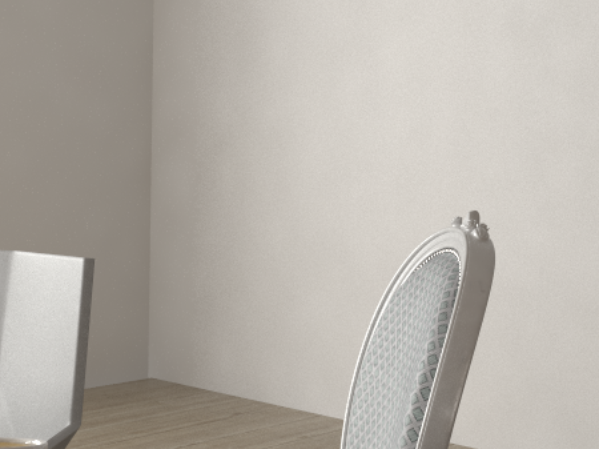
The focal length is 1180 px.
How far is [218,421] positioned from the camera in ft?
13.2

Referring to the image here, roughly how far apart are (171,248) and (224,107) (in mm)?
624

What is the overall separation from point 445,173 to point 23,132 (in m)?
1.64

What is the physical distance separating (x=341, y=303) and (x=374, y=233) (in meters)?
0.28

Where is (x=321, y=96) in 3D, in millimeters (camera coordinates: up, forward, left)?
(437, 4046, -74)

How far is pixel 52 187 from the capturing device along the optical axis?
14.7 feet

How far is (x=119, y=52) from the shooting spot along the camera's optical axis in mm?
4647

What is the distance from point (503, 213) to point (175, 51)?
5.64ft

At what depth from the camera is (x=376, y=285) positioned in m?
3.89

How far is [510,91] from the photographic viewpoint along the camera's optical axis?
3.45 meters

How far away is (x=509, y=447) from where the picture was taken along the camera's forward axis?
138 inches

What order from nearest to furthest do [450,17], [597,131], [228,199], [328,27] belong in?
[597,131]
[450,17]
[328,27]
[228,199]

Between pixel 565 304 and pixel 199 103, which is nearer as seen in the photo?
pixel 565 304

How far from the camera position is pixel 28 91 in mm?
4402

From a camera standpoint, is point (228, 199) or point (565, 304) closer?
point (565, 304)

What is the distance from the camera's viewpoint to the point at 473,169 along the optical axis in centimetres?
356

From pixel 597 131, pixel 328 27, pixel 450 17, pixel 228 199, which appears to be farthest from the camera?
pixel 228 199

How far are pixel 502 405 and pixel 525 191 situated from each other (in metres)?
0.64

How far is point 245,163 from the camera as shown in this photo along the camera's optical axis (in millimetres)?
4353

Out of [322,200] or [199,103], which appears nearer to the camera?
[322,200]

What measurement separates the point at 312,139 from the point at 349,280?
0.51 m

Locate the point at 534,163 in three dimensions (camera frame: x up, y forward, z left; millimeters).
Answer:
(175, 3393, -683)

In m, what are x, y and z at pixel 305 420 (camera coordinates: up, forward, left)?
(-0.65, 4.03, -0.03)
